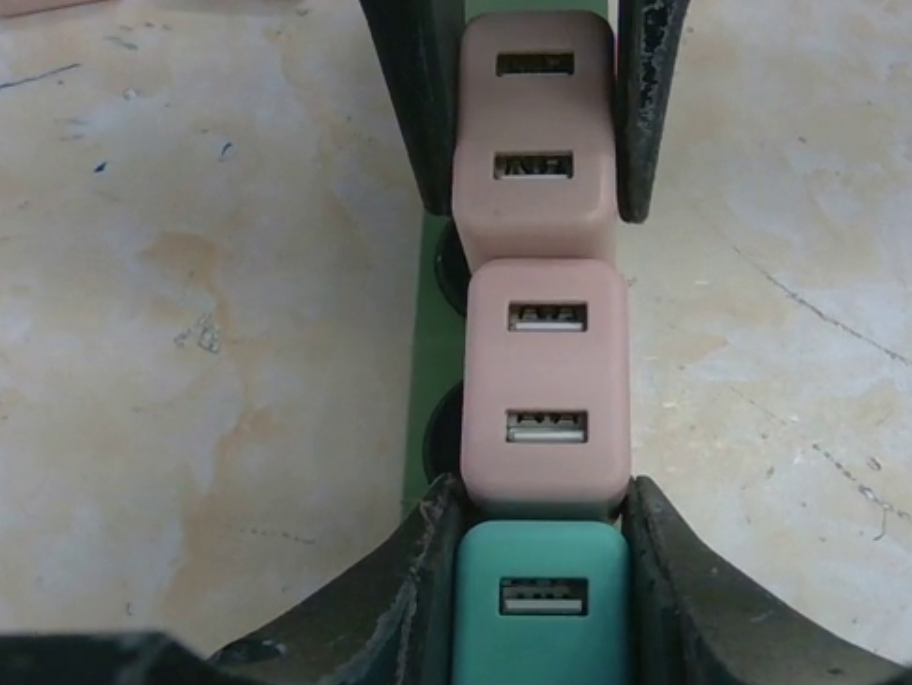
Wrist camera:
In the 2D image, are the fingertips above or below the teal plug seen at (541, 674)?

Above.

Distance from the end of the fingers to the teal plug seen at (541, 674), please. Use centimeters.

4.4 centimeters.

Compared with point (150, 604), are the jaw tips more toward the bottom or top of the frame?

Top.

